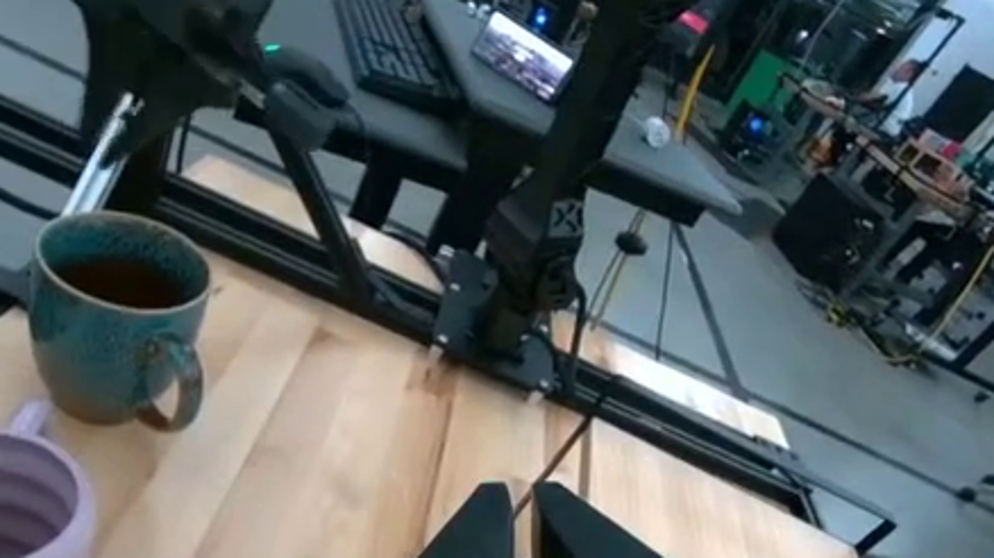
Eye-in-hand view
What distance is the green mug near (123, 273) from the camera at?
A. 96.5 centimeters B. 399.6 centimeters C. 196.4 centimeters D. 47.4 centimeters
D. 47.4 centimeters
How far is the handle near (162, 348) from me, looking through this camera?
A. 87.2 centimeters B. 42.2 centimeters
B. 42.2 centimeters
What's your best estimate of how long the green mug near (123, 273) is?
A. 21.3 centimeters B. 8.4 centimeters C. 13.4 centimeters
C. 13.4 centimeters
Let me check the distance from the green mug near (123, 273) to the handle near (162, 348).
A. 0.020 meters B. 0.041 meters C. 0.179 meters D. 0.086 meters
D. 0.086 meters
